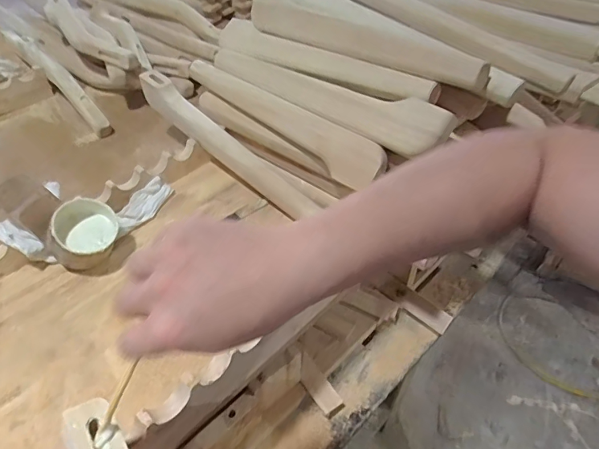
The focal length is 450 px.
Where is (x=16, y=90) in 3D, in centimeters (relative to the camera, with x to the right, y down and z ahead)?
(-59.5, -28.2, 89.7)

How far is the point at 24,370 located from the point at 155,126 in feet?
1.731

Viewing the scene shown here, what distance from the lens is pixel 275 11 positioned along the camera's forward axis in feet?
2.306

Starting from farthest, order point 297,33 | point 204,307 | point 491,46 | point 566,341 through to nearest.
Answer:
1. point 566,341
2. point 297,33
3. point 491,46
4. point 204,307

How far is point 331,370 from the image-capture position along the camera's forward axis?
68.6 cm

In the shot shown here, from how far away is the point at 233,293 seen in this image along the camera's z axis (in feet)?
0.823

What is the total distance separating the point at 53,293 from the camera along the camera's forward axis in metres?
0.560

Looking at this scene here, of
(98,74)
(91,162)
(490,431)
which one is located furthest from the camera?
(490,431)

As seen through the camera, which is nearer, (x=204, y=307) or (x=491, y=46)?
(x=204, y=307)

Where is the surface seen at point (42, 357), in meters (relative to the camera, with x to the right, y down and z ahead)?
(-0.288, 0.149, 0.491)

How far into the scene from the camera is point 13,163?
77.8 centimetres

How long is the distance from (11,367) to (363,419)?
0.460 meters

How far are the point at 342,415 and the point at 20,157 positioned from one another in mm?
711

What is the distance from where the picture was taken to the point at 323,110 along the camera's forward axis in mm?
615

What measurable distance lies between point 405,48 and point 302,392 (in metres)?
0.498

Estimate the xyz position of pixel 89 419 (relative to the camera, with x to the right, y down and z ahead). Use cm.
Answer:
(-15.9, 14.8, 33.6)

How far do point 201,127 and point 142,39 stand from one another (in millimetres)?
455

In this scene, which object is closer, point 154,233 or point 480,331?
point 154,233

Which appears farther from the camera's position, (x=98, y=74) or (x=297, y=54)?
(x=98, y=74)

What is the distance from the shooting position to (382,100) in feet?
1.934

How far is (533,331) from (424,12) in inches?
52.27

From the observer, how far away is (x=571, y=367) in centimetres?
149.4

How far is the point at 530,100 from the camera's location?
626mm
